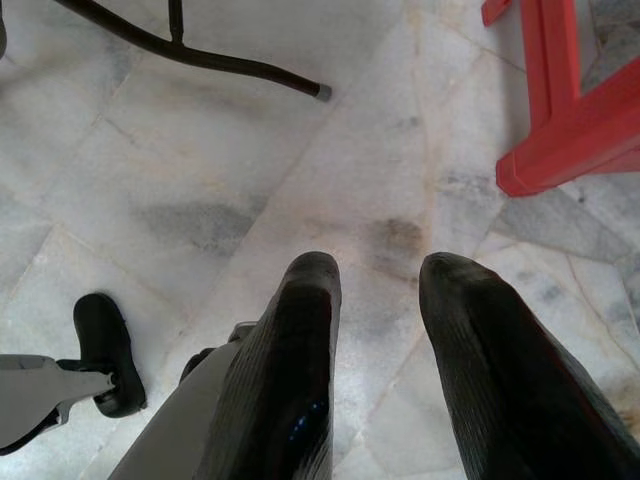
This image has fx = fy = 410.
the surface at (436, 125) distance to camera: 0.674 m
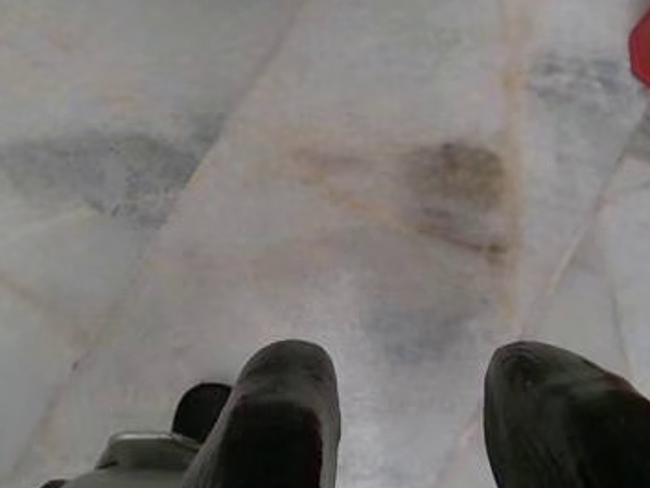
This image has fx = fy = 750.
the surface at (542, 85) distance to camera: 0.702 m
